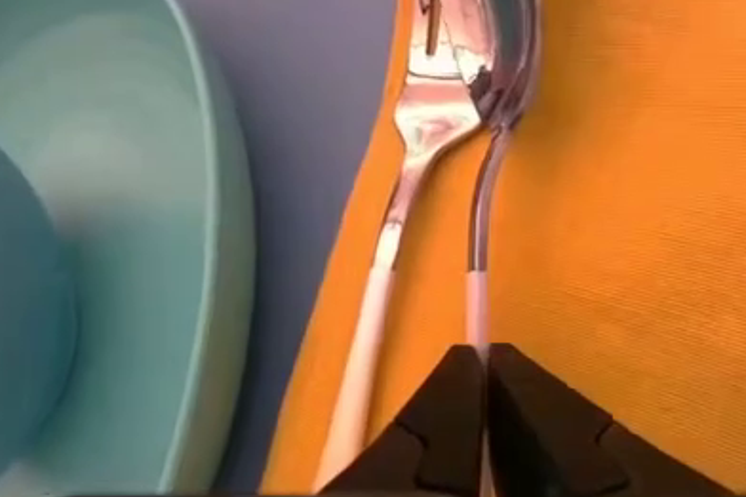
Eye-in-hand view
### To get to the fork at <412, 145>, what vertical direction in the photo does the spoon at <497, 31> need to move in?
down

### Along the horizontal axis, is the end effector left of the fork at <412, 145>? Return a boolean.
false

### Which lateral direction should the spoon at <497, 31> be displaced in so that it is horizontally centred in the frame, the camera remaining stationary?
left

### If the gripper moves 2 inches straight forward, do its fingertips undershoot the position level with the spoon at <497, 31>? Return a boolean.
false

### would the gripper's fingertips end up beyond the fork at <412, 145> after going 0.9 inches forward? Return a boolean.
false

